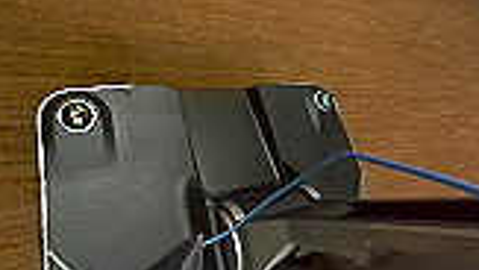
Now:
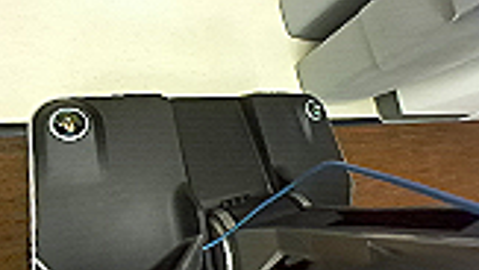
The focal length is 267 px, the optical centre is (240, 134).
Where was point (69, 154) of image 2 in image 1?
[77, 145]
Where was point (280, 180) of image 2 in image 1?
[289, 172]
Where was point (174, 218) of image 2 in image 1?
[183, 211]
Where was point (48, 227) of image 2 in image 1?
[60, 219]
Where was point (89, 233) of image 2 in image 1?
[100, 225]
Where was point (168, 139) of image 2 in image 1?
[177, 131]
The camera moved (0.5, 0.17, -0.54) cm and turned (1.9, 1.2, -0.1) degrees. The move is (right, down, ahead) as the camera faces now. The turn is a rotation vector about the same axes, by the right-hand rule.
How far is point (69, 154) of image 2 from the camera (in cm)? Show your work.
In image 1: (77, 145)
Lens distortion: small
Without the rotation = (77, 145) rotated by (-1.9, -1.2, 0.1) degrees = (69, 154)
Shift in x = 69 − 69 = 0 px, too small to triangulate
Depth by eye ≈ 41.7 cm
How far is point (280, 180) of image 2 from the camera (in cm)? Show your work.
In image 1: (289, 172)
Lens distortion: small
Without the rotation = (289, 172) rotated by (-1.9, -1.2, 0.1) degrees = (283, 181)
Shift in x = 283 − 280 = 3 px, too small to triangulate
Depth by eye ≈ 57.4 cm
